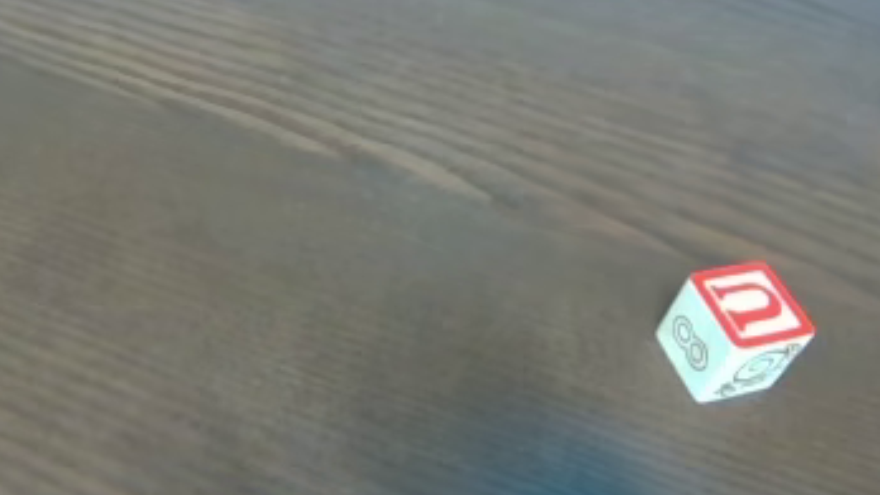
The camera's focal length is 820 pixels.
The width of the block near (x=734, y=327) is 0.041 metres.
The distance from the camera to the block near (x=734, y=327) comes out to 0.249 metres.
